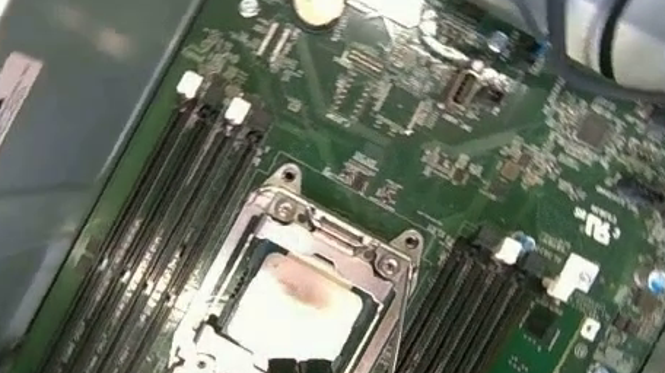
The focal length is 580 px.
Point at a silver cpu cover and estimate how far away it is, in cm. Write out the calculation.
Pixel: (301, 286)
Opposite edges: (210, 266), (381, 354)
Size in pixels = sqrt((381 - 210)**2 + (354 - 266)**2) = 192 px
Real size ~ 7.7 cm
Distance from the camera = focal length * real size / size in pixels = 580 * 7.7 / 192 = 23.3 cm
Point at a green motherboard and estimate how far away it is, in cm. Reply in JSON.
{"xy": [414, 112], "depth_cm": 23.3}
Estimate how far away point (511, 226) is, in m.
0.232
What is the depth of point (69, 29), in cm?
13.4
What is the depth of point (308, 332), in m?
0.225
